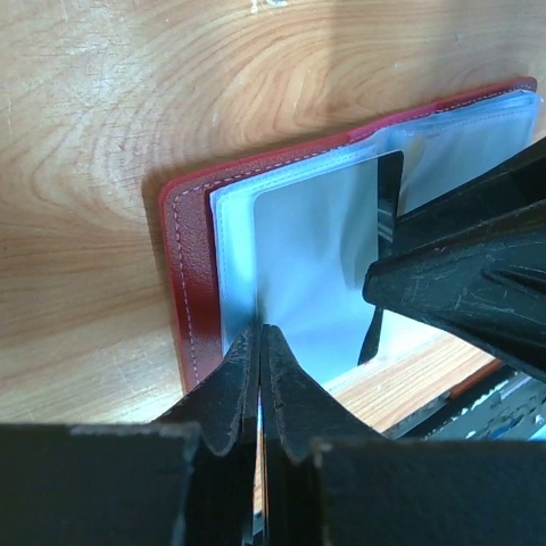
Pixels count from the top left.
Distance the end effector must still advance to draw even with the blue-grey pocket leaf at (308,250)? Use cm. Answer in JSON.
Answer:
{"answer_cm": 1.8}
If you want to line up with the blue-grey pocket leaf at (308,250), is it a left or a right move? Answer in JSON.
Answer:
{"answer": "right"}
